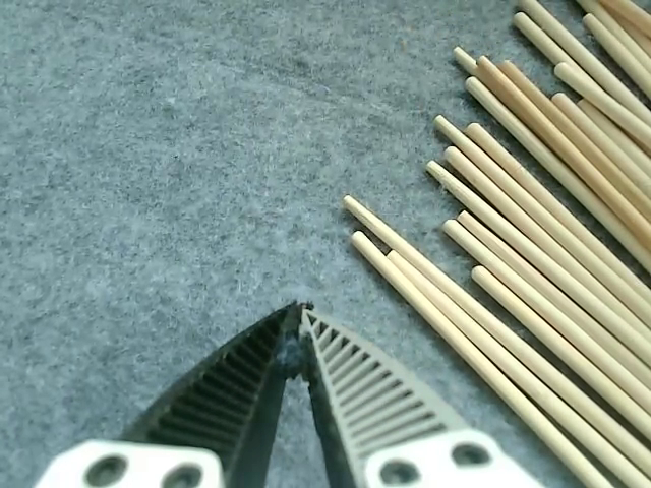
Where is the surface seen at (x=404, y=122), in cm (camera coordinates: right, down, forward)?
(3.2, -5.0, 18.6)

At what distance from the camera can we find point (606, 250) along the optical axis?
157 mm

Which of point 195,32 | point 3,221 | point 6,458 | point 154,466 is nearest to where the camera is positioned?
point 154,466

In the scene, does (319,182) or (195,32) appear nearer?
(319,182)

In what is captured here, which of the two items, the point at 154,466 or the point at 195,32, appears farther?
the point at 195,32

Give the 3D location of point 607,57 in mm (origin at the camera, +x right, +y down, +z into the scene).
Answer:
(117, -78, 191)

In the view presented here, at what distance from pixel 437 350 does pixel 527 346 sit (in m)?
0.028

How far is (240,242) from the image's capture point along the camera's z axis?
17.2cm

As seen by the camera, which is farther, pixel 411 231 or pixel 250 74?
pixel 250 74

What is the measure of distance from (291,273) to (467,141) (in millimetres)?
84

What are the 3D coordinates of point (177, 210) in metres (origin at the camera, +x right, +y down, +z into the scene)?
(-0.058, -0.014, 0.179)

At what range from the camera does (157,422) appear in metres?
0.083

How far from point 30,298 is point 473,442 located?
0.162 metres

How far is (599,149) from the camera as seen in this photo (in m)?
0.172

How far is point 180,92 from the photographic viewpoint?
0.200m

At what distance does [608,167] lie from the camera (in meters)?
0.168

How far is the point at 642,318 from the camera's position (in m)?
0.149

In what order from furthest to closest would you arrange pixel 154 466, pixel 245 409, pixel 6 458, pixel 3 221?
pixel 3 221
pixel 6 458
pixel 245 409
pixel 154 466

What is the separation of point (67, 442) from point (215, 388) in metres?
0.088

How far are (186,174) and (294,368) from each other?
10.3cm

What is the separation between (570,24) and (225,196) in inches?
6.41

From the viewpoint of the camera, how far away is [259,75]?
7.89 inches

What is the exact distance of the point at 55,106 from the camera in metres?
0.202
